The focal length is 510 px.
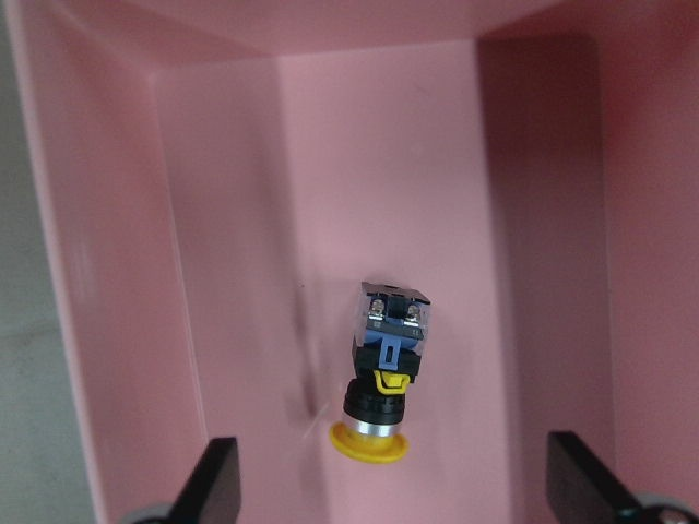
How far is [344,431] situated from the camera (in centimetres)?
23.8

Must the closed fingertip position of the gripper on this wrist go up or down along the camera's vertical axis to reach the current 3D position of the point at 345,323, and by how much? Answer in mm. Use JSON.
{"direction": "up", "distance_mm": 27}

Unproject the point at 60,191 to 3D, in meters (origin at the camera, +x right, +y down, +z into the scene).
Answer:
(-0.089, -0.022, 0.155)

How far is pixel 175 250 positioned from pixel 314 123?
9.1 centimetres

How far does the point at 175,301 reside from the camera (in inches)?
9.49

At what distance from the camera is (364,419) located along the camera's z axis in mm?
228

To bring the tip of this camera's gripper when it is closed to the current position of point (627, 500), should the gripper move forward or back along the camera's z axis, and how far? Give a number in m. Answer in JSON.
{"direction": "back", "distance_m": 0.050}

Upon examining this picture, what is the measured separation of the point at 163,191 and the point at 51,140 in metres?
0.09

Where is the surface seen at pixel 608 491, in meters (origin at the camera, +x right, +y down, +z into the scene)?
(0.057, 0.051, 0.112)

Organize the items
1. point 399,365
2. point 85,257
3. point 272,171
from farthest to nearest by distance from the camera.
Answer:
point 272,171 → point 399,365 → point 85,257

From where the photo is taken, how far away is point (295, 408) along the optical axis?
26.0 cm

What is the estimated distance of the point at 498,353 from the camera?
0.27m

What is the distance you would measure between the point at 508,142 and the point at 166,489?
0.22 metres

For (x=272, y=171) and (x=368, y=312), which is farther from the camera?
(x=272, y=171)

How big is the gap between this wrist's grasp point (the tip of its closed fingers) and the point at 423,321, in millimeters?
75

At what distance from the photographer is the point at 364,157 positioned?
25.1cm

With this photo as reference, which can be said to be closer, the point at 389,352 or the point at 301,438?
the point at 389,352

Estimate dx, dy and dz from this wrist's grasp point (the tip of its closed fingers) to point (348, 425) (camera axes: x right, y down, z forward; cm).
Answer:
(-1.3, 1.6, 7.1)

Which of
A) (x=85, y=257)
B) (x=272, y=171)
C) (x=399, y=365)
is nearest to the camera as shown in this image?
(x=85, y=257)

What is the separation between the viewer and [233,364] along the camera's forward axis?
0.25 m

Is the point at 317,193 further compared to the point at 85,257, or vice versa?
the point at 317,193

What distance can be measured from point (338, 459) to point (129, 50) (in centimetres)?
21.5

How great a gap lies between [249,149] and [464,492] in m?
0.21

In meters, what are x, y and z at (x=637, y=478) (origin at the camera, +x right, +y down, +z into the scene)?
(0.152, 0.114, 0.267)

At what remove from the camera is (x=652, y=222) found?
0.759 ft

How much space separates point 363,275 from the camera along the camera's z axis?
0.845ft

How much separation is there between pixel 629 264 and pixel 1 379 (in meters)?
0.32
